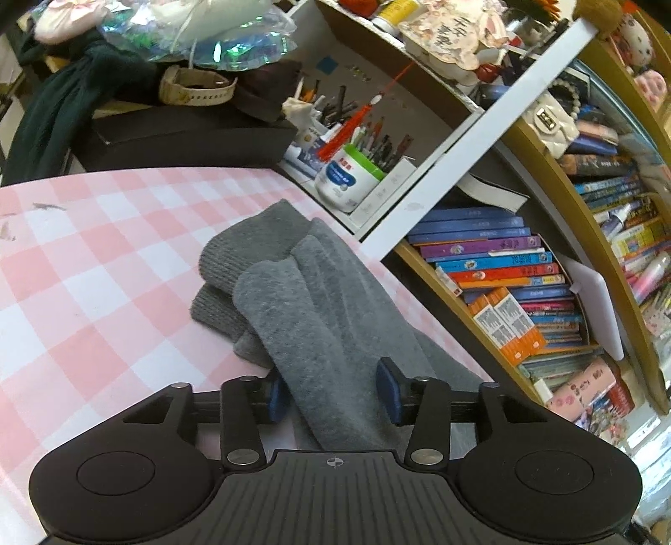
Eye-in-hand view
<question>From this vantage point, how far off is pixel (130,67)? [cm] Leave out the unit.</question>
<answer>16.9</answer>
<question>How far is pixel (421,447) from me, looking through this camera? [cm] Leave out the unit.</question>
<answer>6.4</answer>
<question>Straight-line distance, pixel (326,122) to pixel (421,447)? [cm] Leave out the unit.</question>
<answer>62.7</answer>
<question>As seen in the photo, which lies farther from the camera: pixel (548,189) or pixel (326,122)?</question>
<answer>pixel (326,122)</answer>
